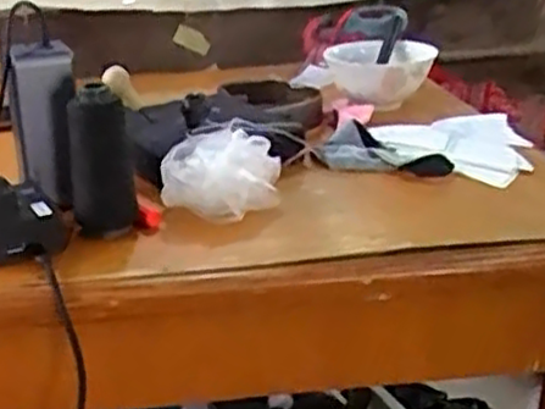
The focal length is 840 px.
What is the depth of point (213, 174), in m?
0.648
